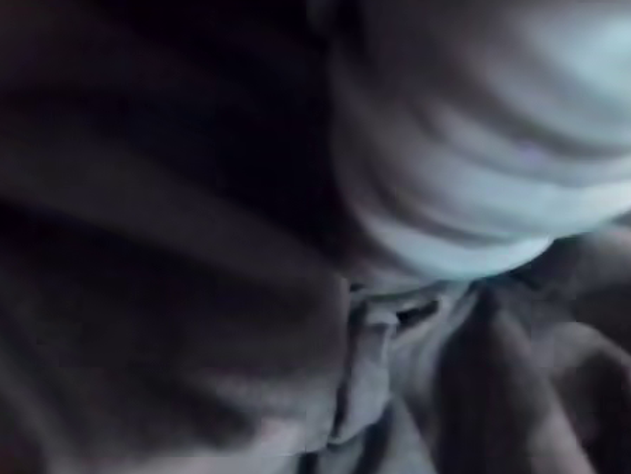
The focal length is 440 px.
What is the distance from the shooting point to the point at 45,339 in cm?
8.5

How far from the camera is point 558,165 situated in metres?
0.07

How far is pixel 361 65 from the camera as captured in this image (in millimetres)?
80

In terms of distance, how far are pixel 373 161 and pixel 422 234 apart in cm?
1.8

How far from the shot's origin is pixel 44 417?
3.07 inches

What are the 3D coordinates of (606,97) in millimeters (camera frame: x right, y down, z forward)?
(41, -19, 64)

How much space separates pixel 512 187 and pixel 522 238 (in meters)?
0.01

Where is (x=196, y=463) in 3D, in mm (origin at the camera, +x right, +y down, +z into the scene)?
(-23, 43, 80)

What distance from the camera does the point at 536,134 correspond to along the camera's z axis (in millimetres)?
69

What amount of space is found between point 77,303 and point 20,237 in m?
0.02

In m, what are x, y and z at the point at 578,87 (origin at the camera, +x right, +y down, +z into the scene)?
(0.036, -0.020, 0.063)

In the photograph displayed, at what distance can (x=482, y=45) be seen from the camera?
0.211ft

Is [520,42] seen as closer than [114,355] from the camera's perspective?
Yes

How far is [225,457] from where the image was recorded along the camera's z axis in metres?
0.08

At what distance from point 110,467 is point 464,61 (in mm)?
90

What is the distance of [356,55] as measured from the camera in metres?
0.08

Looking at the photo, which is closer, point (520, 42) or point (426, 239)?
point (520, 42)

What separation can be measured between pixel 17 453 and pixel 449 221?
8.9cm

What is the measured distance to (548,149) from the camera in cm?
7.1
